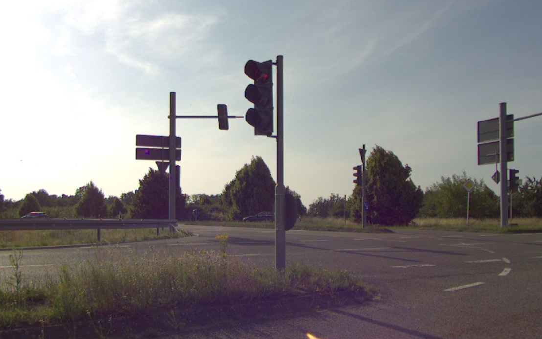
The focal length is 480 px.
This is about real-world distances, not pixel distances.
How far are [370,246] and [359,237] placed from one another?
3693 mm

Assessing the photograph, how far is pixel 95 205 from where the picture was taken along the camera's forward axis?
72584 millimetres

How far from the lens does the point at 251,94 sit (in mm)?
7978

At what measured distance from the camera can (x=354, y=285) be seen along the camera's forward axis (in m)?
7.91

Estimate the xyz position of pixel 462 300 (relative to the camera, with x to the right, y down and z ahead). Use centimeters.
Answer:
(284, 190, 771)

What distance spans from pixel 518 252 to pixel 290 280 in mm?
10742

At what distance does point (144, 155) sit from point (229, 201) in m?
42.9

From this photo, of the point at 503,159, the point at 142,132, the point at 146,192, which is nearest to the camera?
the point at 142,132

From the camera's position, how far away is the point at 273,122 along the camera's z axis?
799cm

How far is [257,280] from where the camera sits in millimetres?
6943

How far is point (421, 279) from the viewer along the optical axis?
31.7 feet

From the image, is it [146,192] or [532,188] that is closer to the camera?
[146,192]

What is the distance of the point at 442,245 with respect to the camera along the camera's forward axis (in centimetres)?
1729

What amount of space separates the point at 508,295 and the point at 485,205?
7114cm

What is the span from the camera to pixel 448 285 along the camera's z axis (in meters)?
9.04

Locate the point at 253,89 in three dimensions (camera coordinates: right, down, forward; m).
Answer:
(-0.31, -1.23, 7.96)

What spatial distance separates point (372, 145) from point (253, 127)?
144 ft

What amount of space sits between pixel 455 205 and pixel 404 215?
1778cm

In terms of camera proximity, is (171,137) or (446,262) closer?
(446,262)

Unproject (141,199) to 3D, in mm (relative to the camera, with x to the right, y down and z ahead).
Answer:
(-17575, 3826, 63262)

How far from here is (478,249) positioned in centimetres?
1621

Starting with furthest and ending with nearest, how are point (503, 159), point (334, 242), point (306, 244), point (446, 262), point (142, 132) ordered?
point (503, 159) > point (142, 132) > point (334, 242) > point (306, 244) > point (446, 262)
